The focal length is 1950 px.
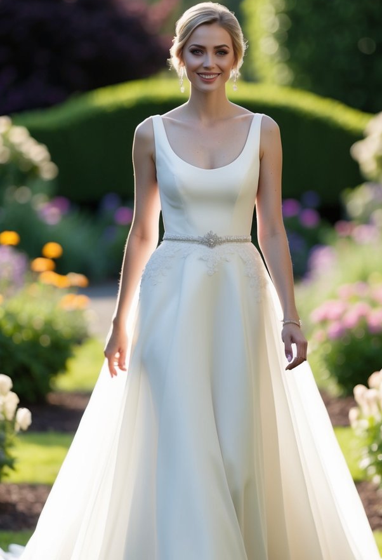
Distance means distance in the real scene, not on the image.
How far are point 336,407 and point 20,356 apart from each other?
2.41m

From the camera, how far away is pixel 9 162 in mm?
26738

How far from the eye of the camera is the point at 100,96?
33801 millimetres

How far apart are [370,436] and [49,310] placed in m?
5.99

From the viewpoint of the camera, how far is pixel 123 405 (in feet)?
21.9

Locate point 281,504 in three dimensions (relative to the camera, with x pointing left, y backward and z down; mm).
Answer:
(-321, -6916, 796)

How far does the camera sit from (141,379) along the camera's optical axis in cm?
669

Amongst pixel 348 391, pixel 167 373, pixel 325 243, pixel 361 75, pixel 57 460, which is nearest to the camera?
pixel 167 373

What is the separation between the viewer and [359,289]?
52.8 feet

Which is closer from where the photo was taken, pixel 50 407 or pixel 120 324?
pixel 120 324

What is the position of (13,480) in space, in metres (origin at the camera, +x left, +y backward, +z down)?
(1.04, -11.40, 1.17)

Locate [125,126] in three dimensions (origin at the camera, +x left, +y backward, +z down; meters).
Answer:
(1.09, -32.46, -2.55)

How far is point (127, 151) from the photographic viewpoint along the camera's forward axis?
1277 inches

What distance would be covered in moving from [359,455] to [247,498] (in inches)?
190

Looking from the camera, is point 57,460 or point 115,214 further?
point 115,214

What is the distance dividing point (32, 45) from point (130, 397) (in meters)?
32.1

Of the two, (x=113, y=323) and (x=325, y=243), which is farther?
(x=325, y=243)

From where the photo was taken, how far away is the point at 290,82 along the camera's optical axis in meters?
46.8

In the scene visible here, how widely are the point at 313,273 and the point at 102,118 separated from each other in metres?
10.8

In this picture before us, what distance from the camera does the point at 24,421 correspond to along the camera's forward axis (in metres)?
10.1

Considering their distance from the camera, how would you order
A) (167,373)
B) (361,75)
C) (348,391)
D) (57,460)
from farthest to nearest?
(361,75) > (348,391) > (57,460) > (167,373)

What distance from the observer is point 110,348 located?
22.7 ft

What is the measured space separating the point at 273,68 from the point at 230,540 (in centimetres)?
4238
